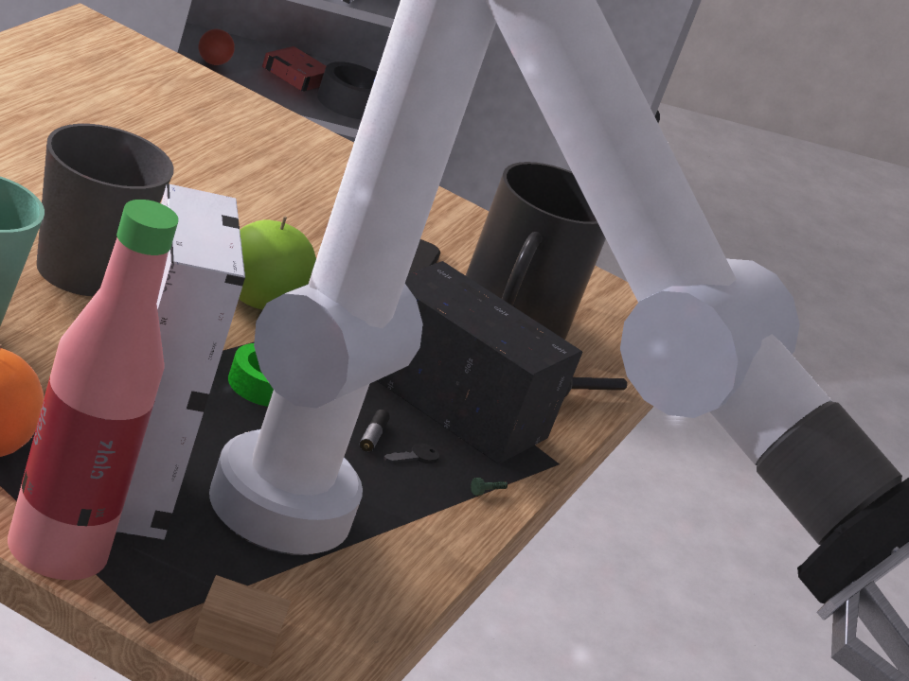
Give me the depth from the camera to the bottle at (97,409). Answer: 1.19 m
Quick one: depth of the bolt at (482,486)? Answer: 1.46 m
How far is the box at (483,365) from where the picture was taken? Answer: 1.49 m
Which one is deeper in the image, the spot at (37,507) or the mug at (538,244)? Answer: the mug at (538,244)
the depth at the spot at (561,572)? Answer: 2.89 m
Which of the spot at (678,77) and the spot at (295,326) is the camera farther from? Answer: the spot at (678,77)
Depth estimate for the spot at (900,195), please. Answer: 4.45 m
